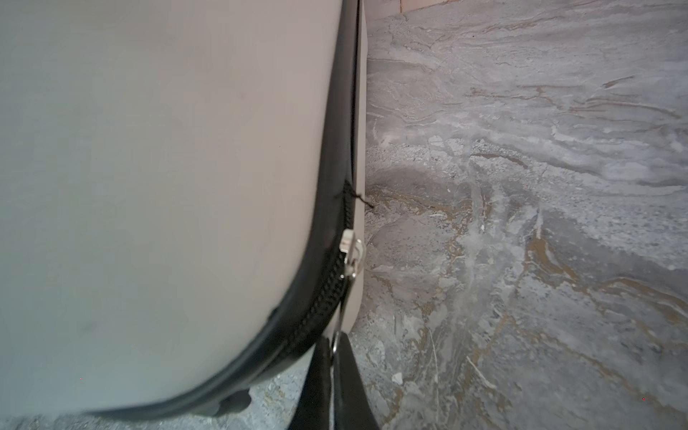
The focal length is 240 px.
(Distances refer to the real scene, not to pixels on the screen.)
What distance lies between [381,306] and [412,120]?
0.179m

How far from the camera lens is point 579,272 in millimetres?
144

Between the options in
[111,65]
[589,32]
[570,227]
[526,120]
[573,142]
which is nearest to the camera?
[111,65]

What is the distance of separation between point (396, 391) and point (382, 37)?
402mm

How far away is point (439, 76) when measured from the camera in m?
0.271

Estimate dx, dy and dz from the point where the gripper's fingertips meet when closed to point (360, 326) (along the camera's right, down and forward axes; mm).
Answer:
(24, 23, 70)

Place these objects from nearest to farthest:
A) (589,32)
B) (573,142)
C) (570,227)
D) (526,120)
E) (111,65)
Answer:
(111,65) → (570,227) → (573,142) → (526,120) → (589,32)

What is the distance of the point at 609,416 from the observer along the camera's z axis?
4.45 inches

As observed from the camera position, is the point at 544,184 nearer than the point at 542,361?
No

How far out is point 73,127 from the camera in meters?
0.046

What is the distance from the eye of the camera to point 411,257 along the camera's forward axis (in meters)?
0.178

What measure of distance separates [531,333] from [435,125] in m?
0.175

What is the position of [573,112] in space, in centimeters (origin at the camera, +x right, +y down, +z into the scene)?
(20.5, -7.6, 19.9)

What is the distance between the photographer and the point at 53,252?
0.151 feet

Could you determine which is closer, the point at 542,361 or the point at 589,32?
the point at 542,361

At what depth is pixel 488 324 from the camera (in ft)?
0.472

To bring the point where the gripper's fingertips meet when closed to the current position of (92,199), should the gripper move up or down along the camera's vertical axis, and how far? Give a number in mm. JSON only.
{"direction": "up", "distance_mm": 53}

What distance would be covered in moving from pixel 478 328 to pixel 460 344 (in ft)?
0.047

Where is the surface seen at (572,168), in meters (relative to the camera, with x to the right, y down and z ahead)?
(0.181, -0.029, 0.176)

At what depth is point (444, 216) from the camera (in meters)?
0.186

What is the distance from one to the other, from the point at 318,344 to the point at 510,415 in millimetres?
117

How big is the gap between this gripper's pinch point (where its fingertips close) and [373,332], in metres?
0.077

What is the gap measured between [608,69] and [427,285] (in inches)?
9.63

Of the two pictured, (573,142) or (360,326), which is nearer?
(360,326)

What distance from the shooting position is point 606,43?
226 millimetres

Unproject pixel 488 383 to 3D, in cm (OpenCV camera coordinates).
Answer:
(8.8, 8.8, 13.1)

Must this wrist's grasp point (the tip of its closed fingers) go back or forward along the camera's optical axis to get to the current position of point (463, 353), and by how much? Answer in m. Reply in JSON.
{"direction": "forward", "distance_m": 0.046}
